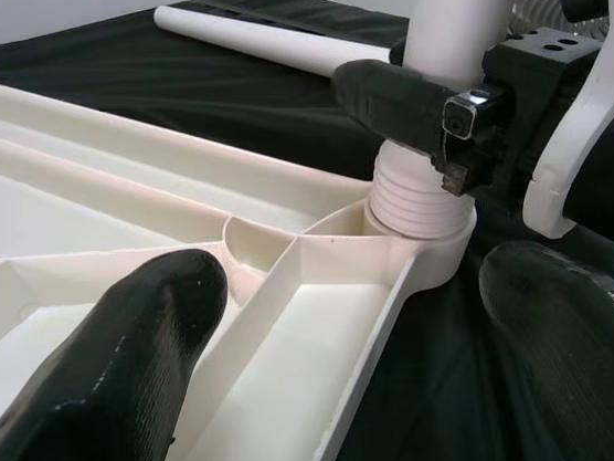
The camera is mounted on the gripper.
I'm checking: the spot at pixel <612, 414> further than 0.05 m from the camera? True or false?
True.
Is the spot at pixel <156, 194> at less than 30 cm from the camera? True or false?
True.
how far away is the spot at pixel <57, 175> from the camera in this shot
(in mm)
That's 241 mm.
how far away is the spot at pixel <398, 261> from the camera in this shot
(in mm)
Its depth is about 195 mm.
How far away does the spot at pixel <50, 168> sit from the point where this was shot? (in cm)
Roughly 24.2 cm.
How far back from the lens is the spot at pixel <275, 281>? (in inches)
Close to 7.2 in.
